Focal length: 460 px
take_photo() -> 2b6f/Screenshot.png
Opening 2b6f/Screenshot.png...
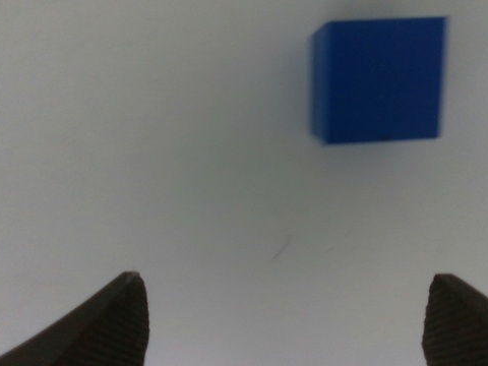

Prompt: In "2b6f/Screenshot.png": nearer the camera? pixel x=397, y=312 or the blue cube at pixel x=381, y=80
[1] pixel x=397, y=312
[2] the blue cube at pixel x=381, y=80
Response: [2]

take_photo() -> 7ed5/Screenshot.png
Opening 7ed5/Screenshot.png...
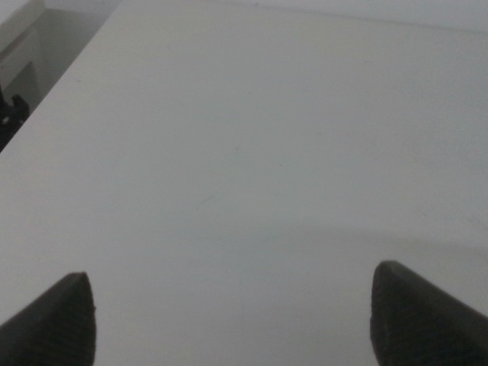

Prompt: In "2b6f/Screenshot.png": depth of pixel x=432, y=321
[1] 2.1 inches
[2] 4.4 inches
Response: [2]

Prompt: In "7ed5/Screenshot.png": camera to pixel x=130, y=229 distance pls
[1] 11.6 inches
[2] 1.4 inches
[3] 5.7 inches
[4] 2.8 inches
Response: [1]

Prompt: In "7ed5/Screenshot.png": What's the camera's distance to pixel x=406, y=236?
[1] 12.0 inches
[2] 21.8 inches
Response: [1]

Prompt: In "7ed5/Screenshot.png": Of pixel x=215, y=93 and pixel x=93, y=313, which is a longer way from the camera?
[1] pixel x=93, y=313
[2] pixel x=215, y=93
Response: [2]

